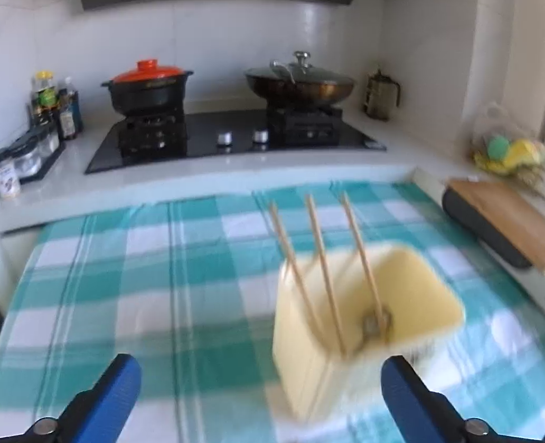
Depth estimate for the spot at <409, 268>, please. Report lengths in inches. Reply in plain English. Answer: The spot at <409, 268> lies at roughly 13.2in from the camera.
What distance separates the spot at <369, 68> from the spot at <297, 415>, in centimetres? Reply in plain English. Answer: The estimated distance from the spot at <297, 415> to the spot at <369, 68> is 125.7cm.
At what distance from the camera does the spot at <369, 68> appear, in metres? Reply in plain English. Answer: The range from the camera to the spot at <369, 68> is 1.172m.
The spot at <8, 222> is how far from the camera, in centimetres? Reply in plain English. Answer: The camera sees the spot at <8, 222> at a depth of 53.4cm.
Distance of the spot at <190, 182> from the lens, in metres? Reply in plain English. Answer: The spot at <190, 182> appears at a camera distance of 0.631m.
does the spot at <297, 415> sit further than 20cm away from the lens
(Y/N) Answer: Y
